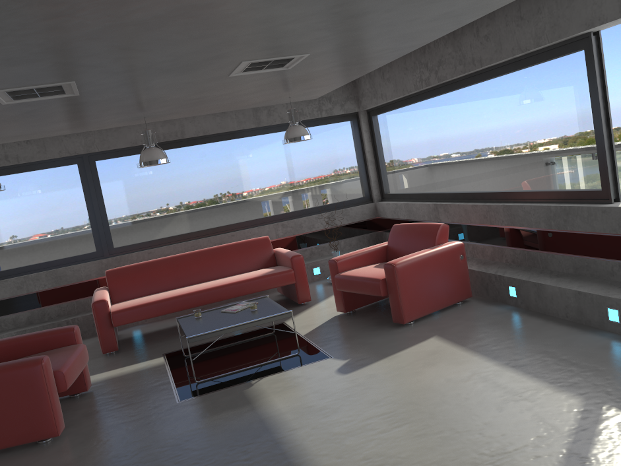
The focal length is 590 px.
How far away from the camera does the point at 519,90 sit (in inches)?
238

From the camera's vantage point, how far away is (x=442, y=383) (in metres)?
4.38

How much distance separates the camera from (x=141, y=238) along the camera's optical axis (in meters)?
8.56

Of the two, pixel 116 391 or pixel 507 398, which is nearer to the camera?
pixel 507 398

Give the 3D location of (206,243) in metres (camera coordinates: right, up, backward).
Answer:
(-1.55, -0.15, -8.71)

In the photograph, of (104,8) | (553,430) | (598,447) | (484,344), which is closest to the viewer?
(104,8)

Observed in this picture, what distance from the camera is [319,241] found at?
9271mm

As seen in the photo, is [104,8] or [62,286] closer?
[104,8]

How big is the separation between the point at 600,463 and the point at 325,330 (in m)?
3.51

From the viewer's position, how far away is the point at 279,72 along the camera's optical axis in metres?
5.31

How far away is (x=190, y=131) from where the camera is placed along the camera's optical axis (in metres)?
8.54

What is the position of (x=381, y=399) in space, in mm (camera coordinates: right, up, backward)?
(516, -1216, -4285)

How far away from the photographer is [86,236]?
327 inches

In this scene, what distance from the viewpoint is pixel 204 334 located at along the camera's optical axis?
17.5ft

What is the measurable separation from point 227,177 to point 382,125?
2.55 meters

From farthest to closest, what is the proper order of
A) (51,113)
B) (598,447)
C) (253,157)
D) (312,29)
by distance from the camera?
1. (253,157)
2. (51,113)
3. (312,29)
4. (598,447)

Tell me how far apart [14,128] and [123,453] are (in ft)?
11.5

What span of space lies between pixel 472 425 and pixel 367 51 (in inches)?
124

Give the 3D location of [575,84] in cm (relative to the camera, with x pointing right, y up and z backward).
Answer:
(243, 136, -532)

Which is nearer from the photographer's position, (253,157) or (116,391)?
(116,391)

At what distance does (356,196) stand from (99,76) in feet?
19.5

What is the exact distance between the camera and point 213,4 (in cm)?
292

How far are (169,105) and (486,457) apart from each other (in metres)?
4.61
